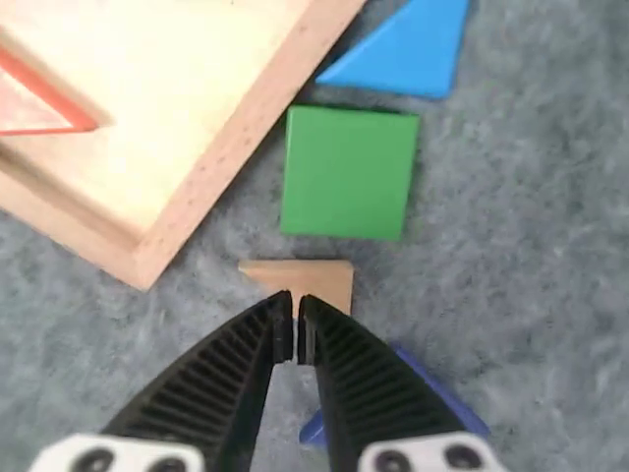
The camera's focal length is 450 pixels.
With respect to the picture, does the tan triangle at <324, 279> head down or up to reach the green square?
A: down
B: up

B

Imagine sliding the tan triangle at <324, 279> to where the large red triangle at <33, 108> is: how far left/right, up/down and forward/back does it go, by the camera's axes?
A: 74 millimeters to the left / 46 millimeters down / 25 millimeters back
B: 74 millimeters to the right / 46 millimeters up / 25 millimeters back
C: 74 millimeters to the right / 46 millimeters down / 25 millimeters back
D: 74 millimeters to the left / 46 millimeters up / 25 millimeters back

D

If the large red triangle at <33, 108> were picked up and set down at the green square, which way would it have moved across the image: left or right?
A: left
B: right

B

